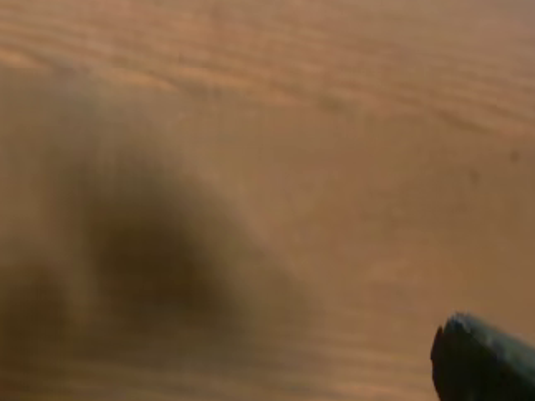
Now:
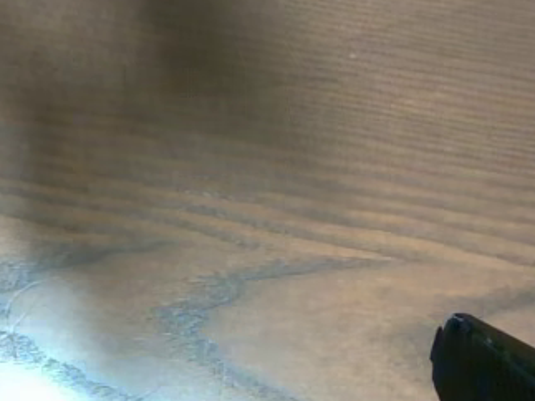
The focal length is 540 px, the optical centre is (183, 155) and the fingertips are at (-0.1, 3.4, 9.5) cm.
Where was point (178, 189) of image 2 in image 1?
[156, 369]
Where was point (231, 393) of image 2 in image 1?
out of view
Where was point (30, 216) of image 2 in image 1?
out of view
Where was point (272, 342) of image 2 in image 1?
out of view
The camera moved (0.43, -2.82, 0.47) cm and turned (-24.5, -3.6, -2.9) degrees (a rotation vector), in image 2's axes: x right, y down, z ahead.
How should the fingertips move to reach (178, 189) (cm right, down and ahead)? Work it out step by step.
Match in image 1: (156, 369)
Lens distortion: small
Without the rotation = (156, 369) rotated by (24.5, 3.6, 2.9) degrees = (187, 127)
Disparity in y = 127 - 189 = -62 px
Pixels from centre = 127 - 155 = -28 px
Depth = (focal length × move down - pixels from centre × move ahead) / disparity = (540 × (-2.82) - (-28) × 0.47) / (-62) = (-1522.8 - (-13.16)) / (-62) = -1509.64 / (-62) = 24.3 cm
Right of the camera = (x - centre x) × depth / focal length = (178 - 183) × 24.3 / 540 = -0.2 cm
Down from the camera = (y - centre y) × depth / focal length = (189 - 155) × 24.3 / 540 = 1.5 cm
From the fingertips = (right, down, depth) - fingertips = (-0.2, 1.5, 24.3) - (-0.1, 3.4, 9.5) = (-0.1, -1.9, 14.8) cm
Would the fingertips close on that exact spot? no
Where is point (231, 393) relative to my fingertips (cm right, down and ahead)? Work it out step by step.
Match in image 1: out of view, so can't triangulate
Depth ≈ 23.5 cm
Right of the camera = (x - centre x) × depth / focal length = (231 - 183) × 23.5 / 540 = 2.1 cm
Down from the camera = (y - centre y) × depth / focal length = (393 - 155) × 23.5 / 540 = 10.4 cm
From the fingertips = (right, down, depth) - fingertips = (2.1, 10.4, 23.5) - (-0.1, 3.4, 9.5) = (2.2, 7.0, 14.0) cm
Would the fingertips close on that exact spot? no
